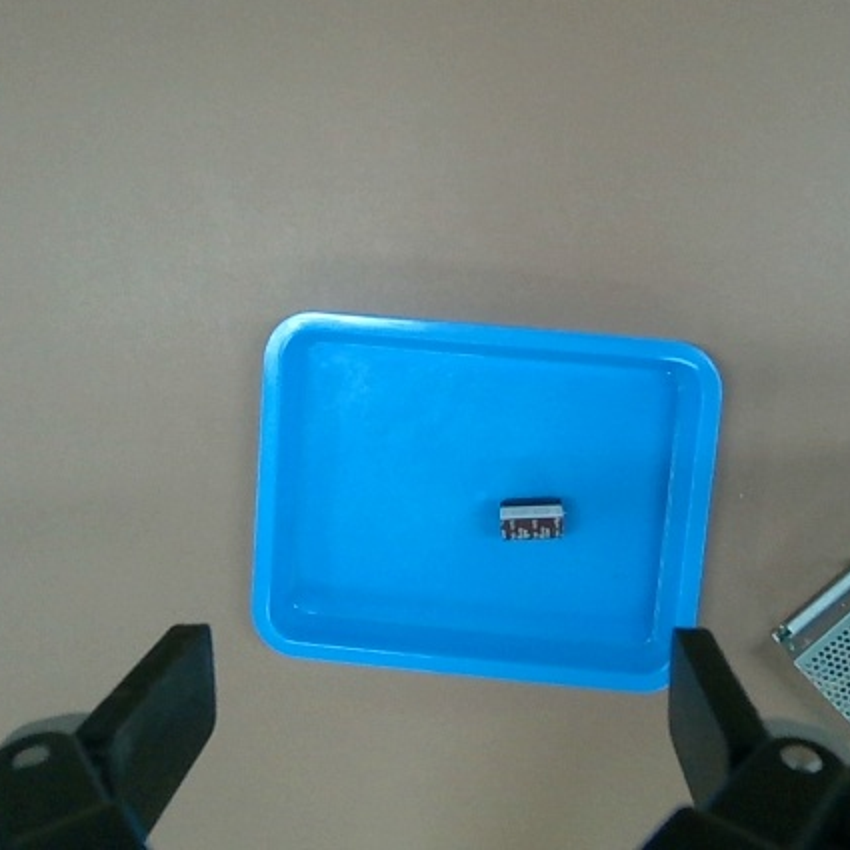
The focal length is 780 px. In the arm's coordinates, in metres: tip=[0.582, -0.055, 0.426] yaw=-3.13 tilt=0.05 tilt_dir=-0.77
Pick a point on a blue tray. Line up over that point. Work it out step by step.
Blue tray: pixel (365, 491)
Going straight down, the gripper lands at: (497, 429)
Offset right in the picture ≈ -0.104 m
Offset up in the picture ≈ -0.048 m
Picture right, in the arm's axes = (cos(yaw), sin(yaw)) = (cos(-3.13), sin(-3.13)) = (-1.000, -0.012)
Picture up, in the arm's axes = (-sin(yaw), cos(yaw)) = (0.012, -1.000)
Move = offset right · picture right + offset up · picture up = -0.104 · (-1.000, -0.012) + (-0.048) · (0.012, -1.000) = (0.103, 0.049) m
Goal = tip + move = (0.582, -0.055) + (0.103, 0.049) = (0.685, -0.006) m
Length of the move = √(0.103² + 0.049²) = 0.114 m
Already lined up (within 0.02 m)? 0.114 ≥ 0.02, so no
